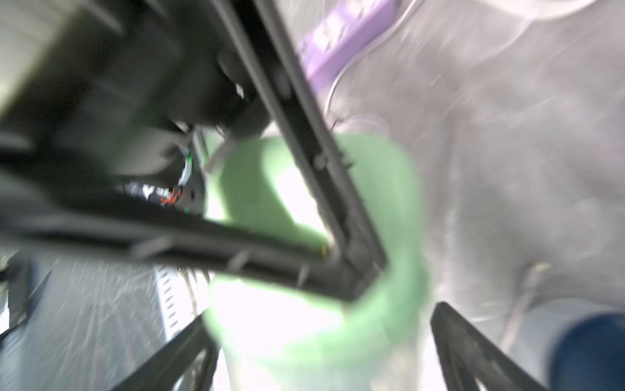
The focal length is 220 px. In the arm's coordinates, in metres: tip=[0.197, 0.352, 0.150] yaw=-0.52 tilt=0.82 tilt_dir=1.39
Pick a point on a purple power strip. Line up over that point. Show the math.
Purple power strip: pixel (343, 33)
Going straight down, the gripper lands at: (369, 285)
Offset right in the picture: about -0.011 m
Offset up in the picture: about 0.263 m
Picture right, in the arm's axes = (cos(yaw), sin(yaw)) = (cos(-0.52), sin(-0.52)) = (0.868, -0.497)
Picture up, in the arm's axes = (-sin(yaw), cos(yaw)) = (0.497, 0.868)
Move = offset right * picture right + offset up * picture up = -0.011 * (0.868, -0.497) + 0.263 * (0.497, 0.868) = (0.121, 0.234) m
New position = tip + move = (0.197, 0.352) + (0.121, 0.234) = (0.318, 0.586) m
Length of the move = sqrt(0.121^2 + 0.234^2) = 0.263 m
Already lined up (within 0.02 m)? 0.263 >= 0.02, so no
